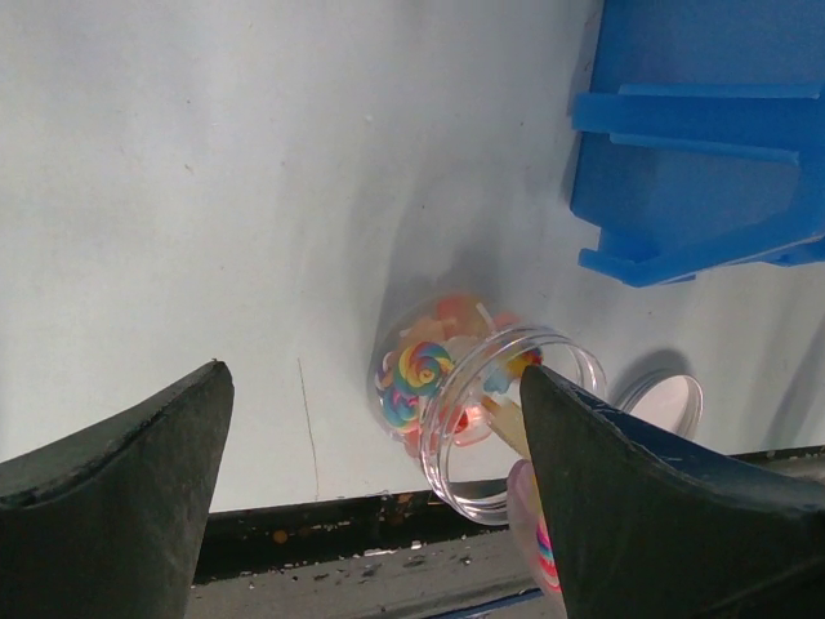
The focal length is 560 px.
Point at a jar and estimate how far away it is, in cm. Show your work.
Pixel: (455, 353)
Edges: (419, 462), (527, 322)
Span in pixels = sqrt((527 - 419)**2 + (462 - 322)**2) = 177 px
Actual span ~ 6.9 cm
Depth = focal length * actual span / span in pixels = 560 * 6.9 / 177 = 21.8 cm
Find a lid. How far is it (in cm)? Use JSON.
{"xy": [664, 399], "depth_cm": 36.2}
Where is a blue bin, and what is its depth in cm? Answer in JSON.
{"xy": [725, 110], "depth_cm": 18.4}
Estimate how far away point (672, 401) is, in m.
0.37
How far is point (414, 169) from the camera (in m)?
0.23
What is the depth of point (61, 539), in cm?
7.2
